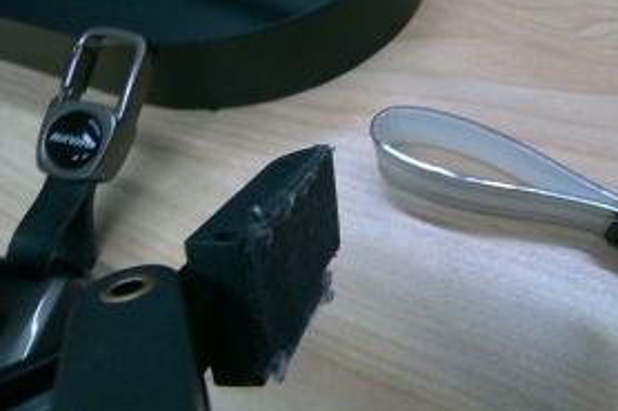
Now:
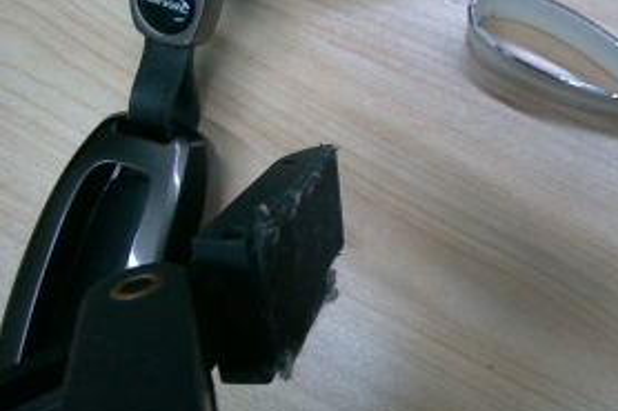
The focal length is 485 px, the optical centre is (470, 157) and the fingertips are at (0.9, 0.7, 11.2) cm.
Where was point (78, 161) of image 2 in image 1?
out of view
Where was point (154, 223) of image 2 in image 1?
out of view
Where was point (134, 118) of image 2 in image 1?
[13, 259]
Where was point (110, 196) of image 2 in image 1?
out of view
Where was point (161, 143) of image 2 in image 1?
[33, 280]
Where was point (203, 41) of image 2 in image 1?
[107, 177]
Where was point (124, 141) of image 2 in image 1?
out of view
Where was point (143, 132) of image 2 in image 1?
[17, 271]
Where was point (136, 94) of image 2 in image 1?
[20, 235]
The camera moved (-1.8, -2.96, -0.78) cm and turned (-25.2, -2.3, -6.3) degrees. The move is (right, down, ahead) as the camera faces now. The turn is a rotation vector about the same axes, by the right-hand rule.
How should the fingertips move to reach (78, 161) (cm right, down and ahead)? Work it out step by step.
Same point in image 1: out of view, so can't triangulate
Estimated depth ≈ 12.2 cm
Right of the camera = (x - centre x) · depth / focal length = (78 - 470) · 12.2 / 485 = -9.9 cm
Down from the camera = (y - centre y) · depth / focal length = (161 - 157) · 12.2 / 485 = 0.1 cm
Offset = (right, down, depth) - fingertips = (-9.9, 0.1, 12.2) - (0.9, 0.7, 11.2) = (-10.8, -0.6, 1.0) cm
Between the fingers? no
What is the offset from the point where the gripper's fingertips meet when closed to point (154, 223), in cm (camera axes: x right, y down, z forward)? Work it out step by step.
Same point in image 1: out of view, so can't triangulate
Estimated depth ≈ 12.0 cm
Right of the camera = (x - centre x) · depth / focal length = (154 - 470) · 12.0 / 485 = -7.8 cm
Down from the camera = (y - centre y) · depth / focal length = (223 - 157) · 12.0 / 485 = 1.6 cm
Offset = (right, down, depth) - fingertips = (-7.8, 1.6, 12.0) - (0.9, 0.7, 11.2) = (-8.7, 0.9, 0.8) cm
Between the fingers? no
